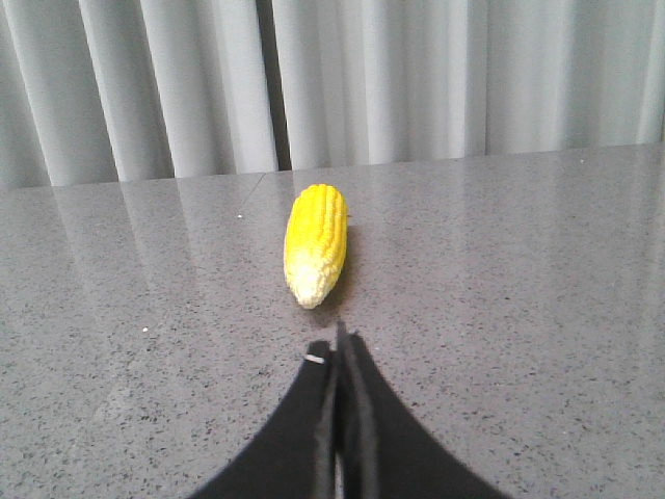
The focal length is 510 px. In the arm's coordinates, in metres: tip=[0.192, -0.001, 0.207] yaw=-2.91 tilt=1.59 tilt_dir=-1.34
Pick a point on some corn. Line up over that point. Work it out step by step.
Corn: at (315, 241)
Where the gripper would land: below the picture
Gap right in the picture ≈ -0.022 m
Gap up in the picture ≈ 0.235 m
Picture right, in the arm's axes = (cos(yaw), sin(yaw)) = (cos(-2.91), sin(-2.91)) = (-0.973, -0.230)
Picture up, in the arm's axes = (-sin(yaw), cos(yaw)) = (0.230, -0.973)
Move = gap right × picture right + gap up × picture up = -0.022 × (-0.973, -0.230) + 0.235 × (0.230, -0.973) = (0.075, -0.224) m
Goal = tip + move = (0.192, -0.001) + (0.075, -0.224) = (0.267, -0.225) m
Distance to move = √(0.075² + (-0.224)²) = 0.236 m
Lined up before the move (within 0.02 m)? 0.236 ≥ 0.02, so no
